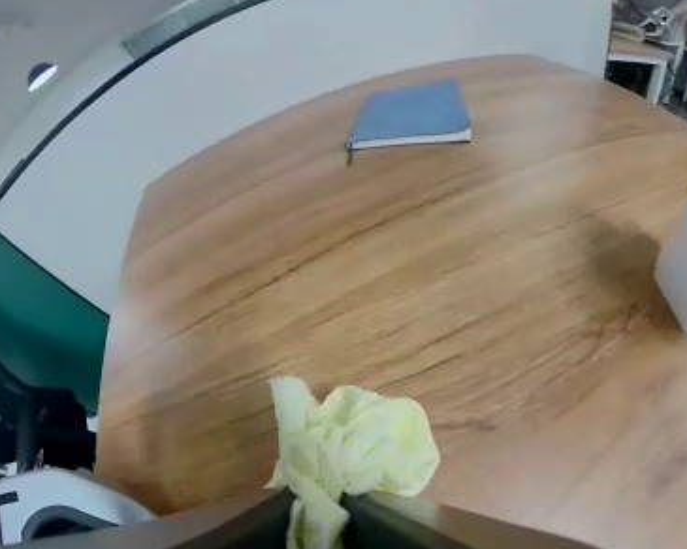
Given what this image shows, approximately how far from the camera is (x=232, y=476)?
0.443 ft

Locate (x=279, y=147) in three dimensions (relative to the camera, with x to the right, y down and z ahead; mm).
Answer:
(-96, -203, 444)

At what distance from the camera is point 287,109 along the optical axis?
1.926ft

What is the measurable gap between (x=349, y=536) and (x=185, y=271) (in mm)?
297

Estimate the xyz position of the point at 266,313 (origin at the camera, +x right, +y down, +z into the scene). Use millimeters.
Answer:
(-61, 29, 218)

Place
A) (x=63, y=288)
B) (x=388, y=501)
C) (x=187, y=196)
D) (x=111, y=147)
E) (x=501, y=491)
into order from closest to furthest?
(x=388, y=501) → (x=501, y=491) → (x=187, y=196) → (x=111, y=147) → (x=63, y=288)

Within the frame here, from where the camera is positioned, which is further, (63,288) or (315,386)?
(63,288)

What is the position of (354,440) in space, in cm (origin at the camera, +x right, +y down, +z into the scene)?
(0.5, 6.5, 9.9)

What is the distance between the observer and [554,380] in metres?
0.135

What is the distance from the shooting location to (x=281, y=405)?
0.372 ft

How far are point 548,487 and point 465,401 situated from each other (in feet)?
0.208

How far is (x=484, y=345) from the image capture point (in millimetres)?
160

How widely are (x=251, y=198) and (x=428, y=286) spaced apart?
0.254m

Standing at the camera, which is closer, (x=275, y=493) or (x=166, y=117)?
(x=275, y=493)

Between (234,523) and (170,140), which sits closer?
(234,523)

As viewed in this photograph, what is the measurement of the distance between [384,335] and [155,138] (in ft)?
2.031

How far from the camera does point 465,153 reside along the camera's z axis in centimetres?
31.2

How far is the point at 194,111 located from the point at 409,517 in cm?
68.6

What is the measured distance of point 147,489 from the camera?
13.6cm

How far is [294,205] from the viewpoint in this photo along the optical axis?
0.312m

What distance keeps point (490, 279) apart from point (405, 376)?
0.309 feet

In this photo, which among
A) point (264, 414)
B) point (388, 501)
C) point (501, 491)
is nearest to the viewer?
point (388, 501)

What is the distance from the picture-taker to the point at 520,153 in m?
0.296
